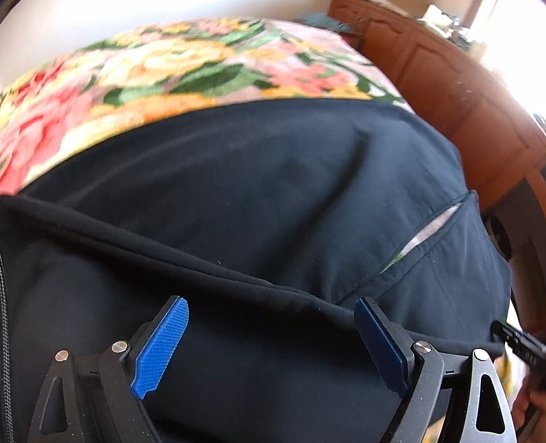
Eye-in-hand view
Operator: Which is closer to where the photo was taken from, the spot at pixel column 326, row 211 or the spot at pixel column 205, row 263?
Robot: spot at pixel column 205, row 263
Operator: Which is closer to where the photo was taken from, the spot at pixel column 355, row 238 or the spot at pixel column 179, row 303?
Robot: spot at pixel column 179, row 303
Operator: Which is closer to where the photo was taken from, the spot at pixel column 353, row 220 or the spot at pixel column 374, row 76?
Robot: spot at pixel column 353, row 220
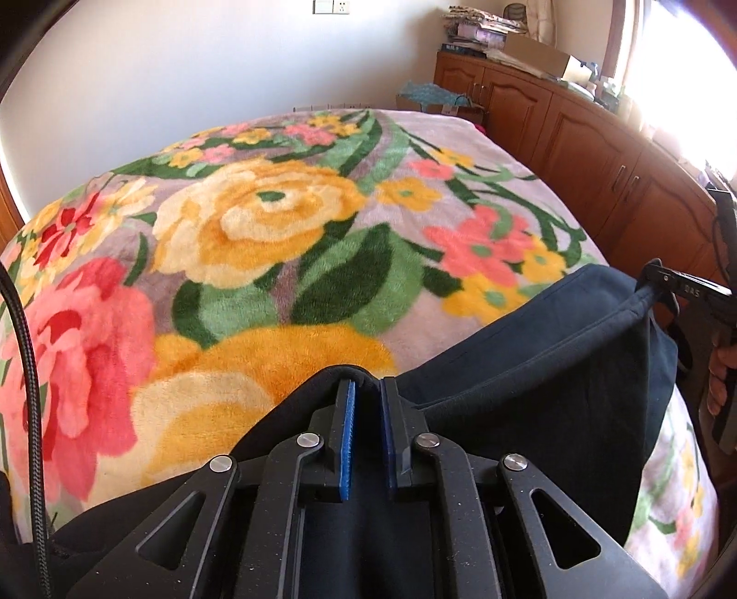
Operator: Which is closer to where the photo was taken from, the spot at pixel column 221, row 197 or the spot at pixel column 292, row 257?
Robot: spot at pixel column 292, row 257
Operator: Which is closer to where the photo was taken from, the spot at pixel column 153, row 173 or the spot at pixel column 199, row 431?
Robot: spot at pixel column 199, row 431
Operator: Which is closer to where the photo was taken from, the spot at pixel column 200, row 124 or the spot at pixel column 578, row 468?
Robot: spot at pixel column 578, row 468
